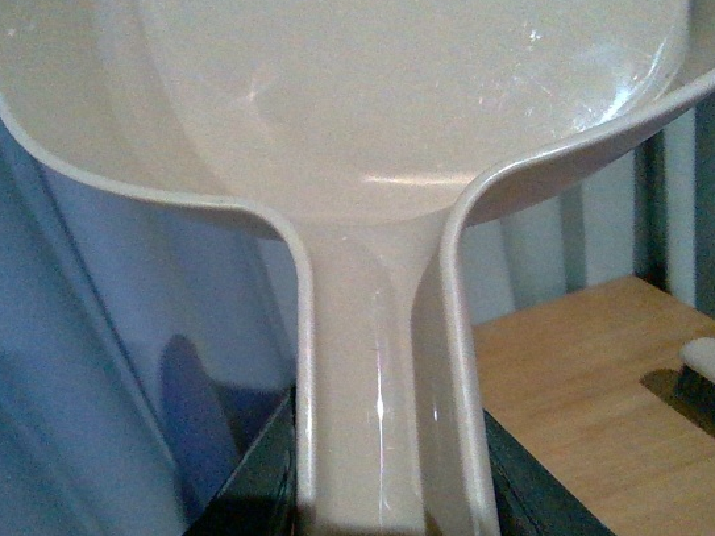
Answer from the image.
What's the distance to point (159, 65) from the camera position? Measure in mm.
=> 196mm.
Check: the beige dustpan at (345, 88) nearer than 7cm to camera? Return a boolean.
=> False
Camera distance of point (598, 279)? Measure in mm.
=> 692mm.
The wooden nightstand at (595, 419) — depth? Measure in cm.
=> 49.0cm.
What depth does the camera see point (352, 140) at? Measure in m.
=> 0.178m.
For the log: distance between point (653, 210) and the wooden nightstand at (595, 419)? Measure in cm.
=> 30.2cm.
